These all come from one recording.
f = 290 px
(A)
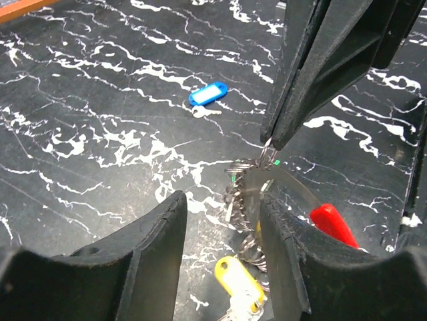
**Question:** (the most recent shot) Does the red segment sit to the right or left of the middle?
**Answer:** right

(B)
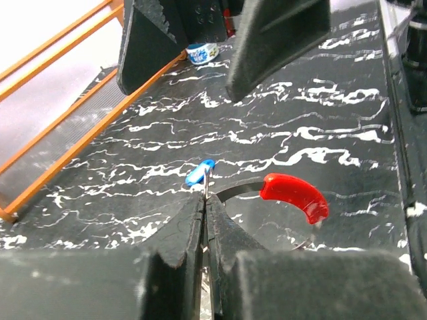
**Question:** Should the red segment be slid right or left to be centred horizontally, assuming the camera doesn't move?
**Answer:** left

